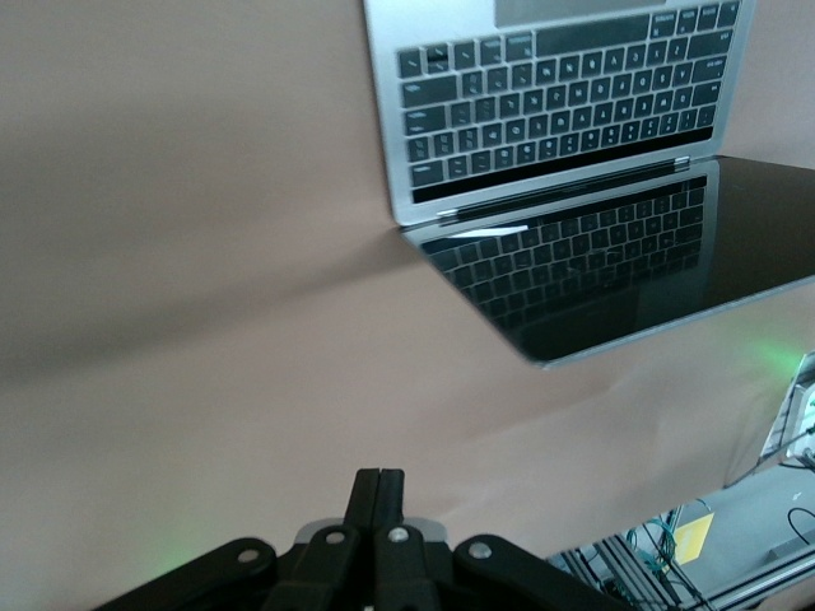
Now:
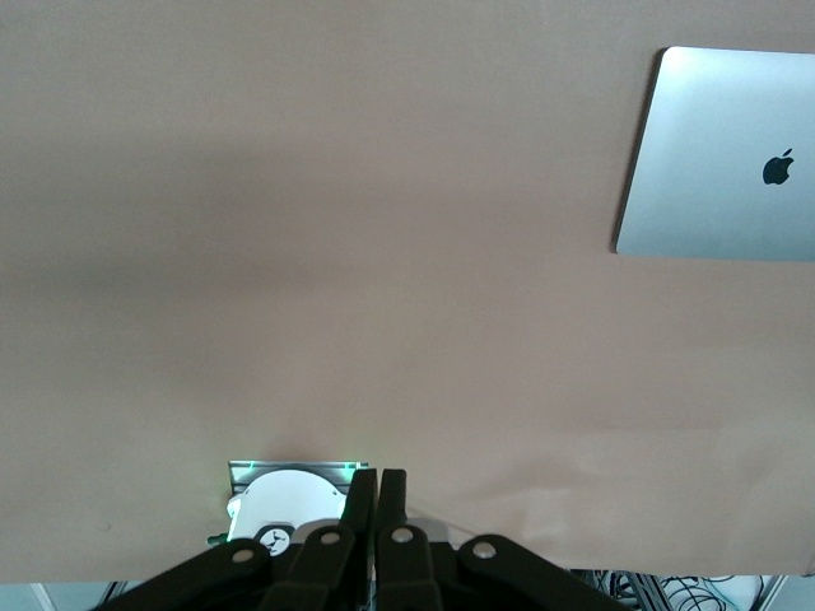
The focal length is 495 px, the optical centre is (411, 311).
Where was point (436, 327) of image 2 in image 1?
[180, 399]
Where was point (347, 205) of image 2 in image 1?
out of view
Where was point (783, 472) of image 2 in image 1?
[681, 408]
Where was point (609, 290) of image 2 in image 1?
[412, 277]
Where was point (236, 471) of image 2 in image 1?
out of view
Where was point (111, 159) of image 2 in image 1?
out of view
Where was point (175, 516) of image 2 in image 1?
out of view
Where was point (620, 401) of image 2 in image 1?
[478, 402]
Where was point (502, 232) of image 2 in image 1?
[213, 242]
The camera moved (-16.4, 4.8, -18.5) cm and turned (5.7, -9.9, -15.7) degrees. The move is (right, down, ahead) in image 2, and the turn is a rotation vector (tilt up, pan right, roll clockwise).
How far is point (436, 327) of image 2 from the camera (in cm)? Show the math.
Match in image 1: (180, 399)
Lens distortion: small
Without the rotation = (180, 399) rotated by (-5.7, 9.9, 15.7) degrees = (253, 391)
Disparity in x = 253 - 436 = -183 px
Pixels from centre = 253 - 411 = -158 px
Depth = (focal length * move right - pixels from centre * move ahead) / disparity = (495 * (-16.4) - (-158) * (-18.5)) / (-183) = (-8118 - 2923) / (-183) = -11041 / (-183) = 60.3 cm
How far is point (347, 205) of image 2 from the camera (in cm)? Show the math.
Match in image 1: out of view, so can't triangulate
Estimated depth ~ 52.6 cm
